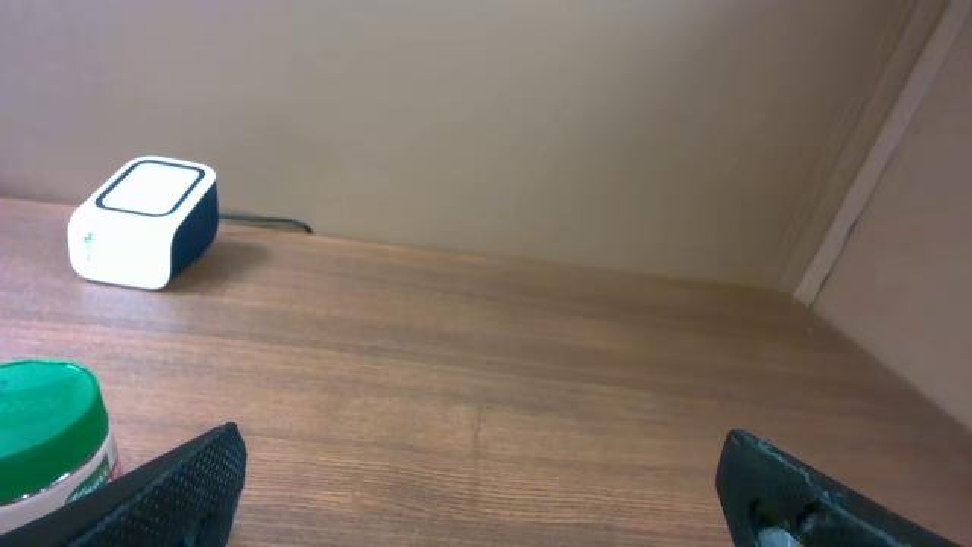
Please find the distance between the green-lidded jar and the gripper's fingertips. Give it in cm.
21.0 cm
